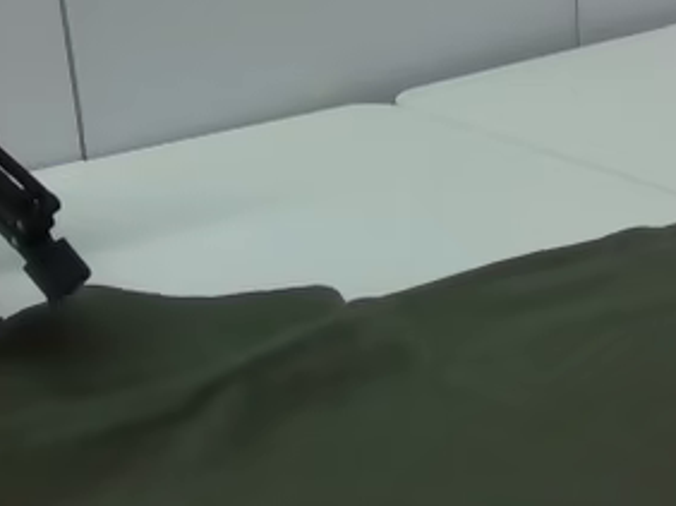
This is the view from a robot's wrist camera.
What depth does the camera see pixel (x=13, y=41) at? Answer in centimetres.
86.0 cm, roughly.
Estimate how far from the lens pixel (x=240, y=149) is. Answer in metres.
It's 0.895 m away.
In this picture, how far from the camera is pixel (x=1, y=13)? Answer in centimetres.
It's 85.0 cm away.
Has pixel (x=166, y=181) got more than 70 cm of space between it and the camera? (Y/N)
Y
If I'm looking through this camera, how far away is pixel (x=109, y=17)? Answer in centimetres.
The depth is 88.5 cm.
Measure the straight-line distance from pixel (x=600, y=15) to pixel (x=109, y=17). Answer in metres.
0.390 m or so.
